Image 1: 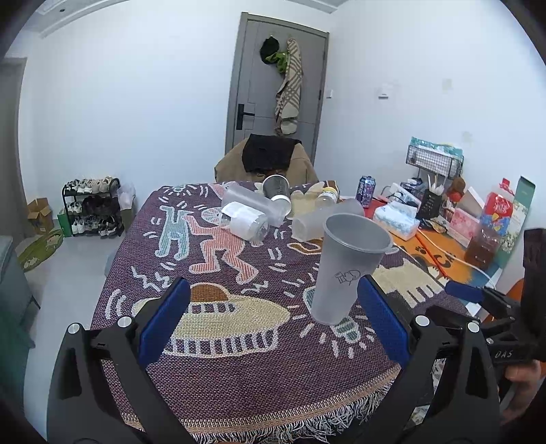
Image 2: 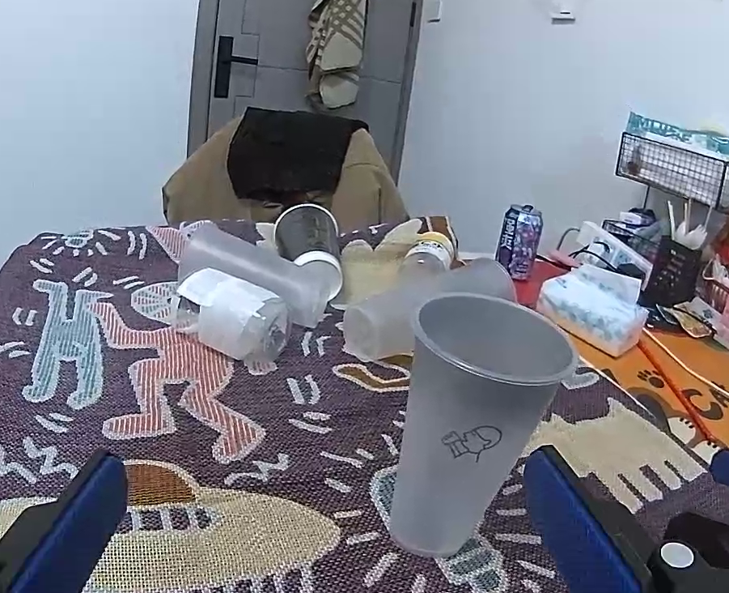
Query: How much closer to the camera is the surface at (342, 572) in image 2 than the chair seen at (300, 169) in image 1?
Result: 82.3 centimetres
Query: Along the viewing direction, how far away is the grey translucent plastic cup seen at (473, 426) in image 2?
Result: about 22.6 centimetres
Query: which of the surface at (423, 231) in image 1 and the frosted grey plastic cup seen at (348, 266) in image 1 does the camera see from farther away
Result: the surface at (423, 231) in image 1
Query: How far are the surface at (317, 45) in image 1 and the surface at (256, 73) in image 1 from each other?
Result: about 73.0 centimetres
